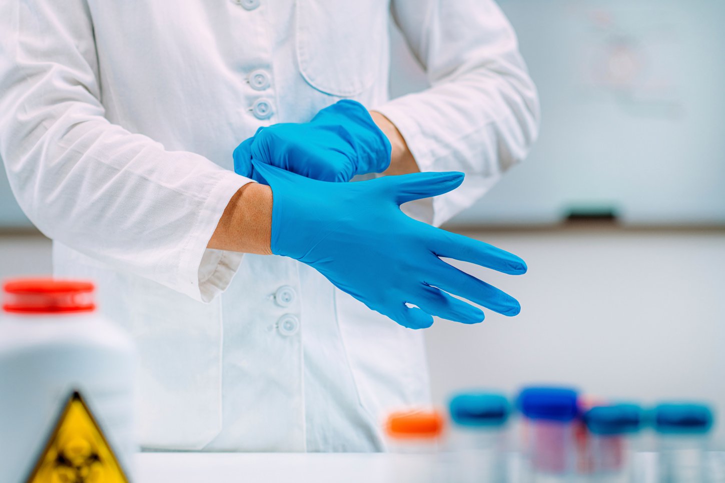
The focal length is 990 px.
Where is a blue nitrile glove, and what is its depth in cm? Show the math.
Position in the image: (385, 245)
Opposite edges: (252, 162), (520, 308)
Span in pixels = √((520 − 252)² + (308 − 162)²) = 305 px
True span ≈ 20.3 cm
Distance from the camera = focal length × true span / span in pixels = 990 × 20.3 / 305 = 65.9 cm
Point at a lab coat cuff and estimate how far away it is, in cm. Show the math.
Position in the image: (205, 259)
Opposite edges: (198, 300), (227, 171)
Span in pixels = √((227 − 198)² + (300 − 171)²) = 132 px
True span ≈ 8.9 cm
Distance from the camera = focal length × true span / span in pixels = 990 × 8.9 / 132 = 66.8 cm
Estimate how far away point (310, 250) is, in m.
0.669
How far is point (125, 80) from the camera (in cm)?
76.1
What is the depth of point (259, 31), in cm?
77.3
